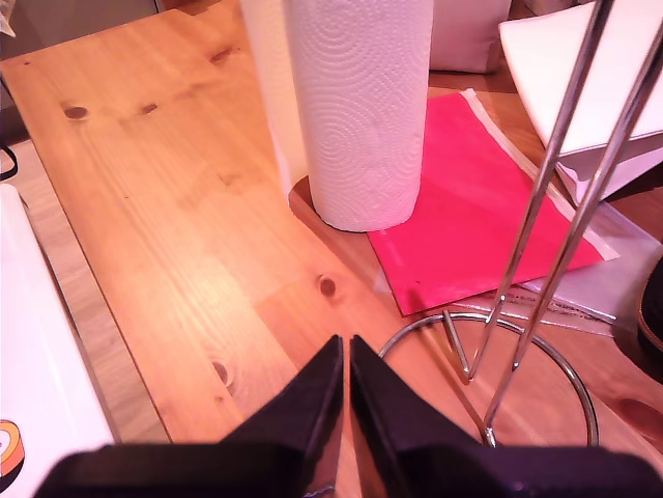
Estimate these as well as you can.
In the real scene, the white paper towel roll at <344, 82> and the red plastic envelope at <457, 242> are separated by 15.5 centimetres, point to point.
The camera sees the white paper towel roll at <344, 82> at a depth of 29.2 centimetres.
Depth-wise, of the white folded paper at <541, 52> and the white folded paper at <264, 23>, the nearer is the white folded paper at <264, 23>.
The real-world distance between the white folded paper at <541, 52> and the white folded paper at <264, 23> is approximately 27.8 centimetres.
